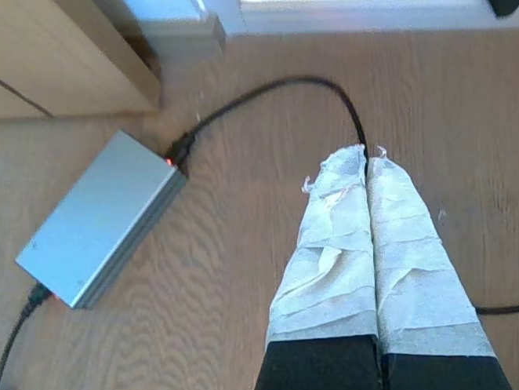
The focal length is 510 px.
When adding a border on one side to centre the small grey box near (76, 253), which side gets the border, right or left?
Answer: Left.
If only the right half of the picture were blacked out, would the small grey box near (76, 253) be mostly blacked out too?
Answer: No.
